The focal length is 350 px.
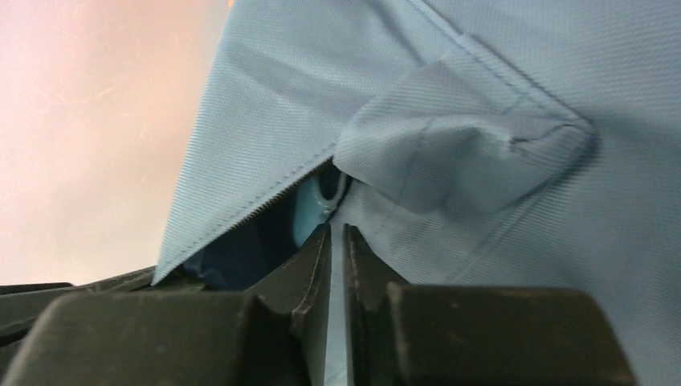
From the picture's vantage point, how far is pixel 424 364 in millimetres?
30

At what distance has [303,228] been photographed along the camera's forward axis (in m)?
0.178

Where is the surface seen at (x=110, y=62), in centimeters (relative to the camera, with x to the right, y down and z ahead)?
(-36.6, -20.7, 55.0)

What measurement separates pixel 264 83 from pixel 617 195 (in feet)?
0.388

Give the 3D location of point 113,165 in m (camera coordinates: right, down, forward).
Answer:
(-0.396, -0.046, 0.606)

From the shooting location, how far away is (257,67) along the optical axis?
134 millimetres

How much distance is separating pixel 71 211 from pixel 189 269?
59.5 cm

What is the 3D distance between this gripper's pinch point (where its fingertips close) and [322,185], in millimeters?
27

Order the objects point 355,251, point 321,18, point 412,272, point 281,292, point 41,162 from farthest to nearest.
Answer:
point 41,162 → point 412,272 → point 321,18 → point 355,251 → point 281,292

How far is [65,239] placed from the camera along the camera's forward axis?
1.980 ft

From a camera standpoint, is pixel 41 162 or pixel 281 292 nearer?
pixel 281 292

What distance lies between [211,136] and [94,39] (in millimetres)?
554

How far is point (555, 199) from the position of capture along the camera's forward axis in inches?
4.02

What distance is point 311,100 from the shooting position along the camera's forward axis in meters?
0.122

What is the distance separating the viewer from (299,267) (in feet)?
0.310

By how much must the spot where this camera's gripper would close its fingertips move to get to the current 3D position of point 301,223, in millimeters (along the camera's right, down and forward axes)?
(-12, -1, 28)

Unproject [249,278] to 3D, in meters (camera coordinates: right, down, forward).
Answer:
(-0.044, 0.044, 0.172)

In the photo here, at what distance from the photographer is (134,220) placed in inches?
26.03

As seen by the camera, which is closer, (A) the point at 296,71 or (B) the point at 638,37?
(B) the point at 638,37

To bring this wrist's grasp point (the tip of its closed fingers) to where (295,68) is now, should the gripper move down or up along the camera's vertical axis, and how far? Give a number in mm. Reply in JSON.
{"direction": "up", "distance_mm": 63}

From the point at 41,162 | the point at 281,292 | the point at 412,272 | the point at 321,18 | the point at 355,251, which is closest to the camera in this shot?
the point at 281,292

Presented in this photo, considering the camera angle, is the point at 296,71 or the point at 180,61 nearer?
the point at 296,71

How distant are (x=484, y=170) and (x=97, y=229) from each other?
719 mm

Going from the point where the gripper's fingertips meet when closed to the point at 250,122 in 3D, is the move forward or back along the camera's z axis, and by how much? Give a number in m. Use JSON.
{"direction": "back", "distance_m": 0.020}

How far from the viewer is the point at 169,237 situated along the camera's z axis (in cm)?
13.7

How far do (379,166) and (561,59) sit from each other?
0.188 ft
